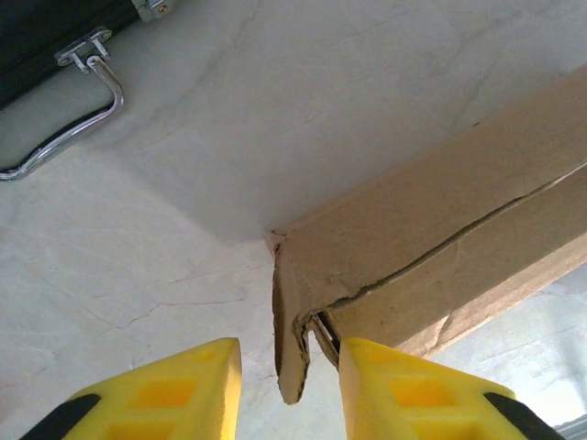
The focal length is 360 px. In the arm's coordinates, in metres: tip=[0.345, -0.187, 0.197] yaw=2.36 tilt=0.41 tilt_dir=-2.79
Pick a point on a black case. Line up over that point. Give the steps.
Black case: at (46, 27)
Where the gripper would land: (246, 248)
Offset right in the picture ≈ -0.101 m
Offset up in the picture ≈ 0.124 m
Picture right, in the arm's axes = (cos(yaw), sin(yaw)) = (cos(2.36), sin(2.36)) = (-0.710, 0.704)
Picture up, in the arm's axes = (-sin(yaw), cos(yaw)) = (-0.704, -0.710)
Move = offset right × picture right + offset up × picture up = -0.101 × (-0.710, 0.704) + 0.124 × (-0.704, -0.710) = (-0.016, -0.159) m
New position = tip + move = (0.345, -0.187) + (-0.016, -0.159) = (0.329, -0.346) m
Distance to move = √((-0.016)² + (-0.159)²) = 0.160 m
Lined up before moving (within 0.02 m)? 0.160 ≥ 0.02, so no
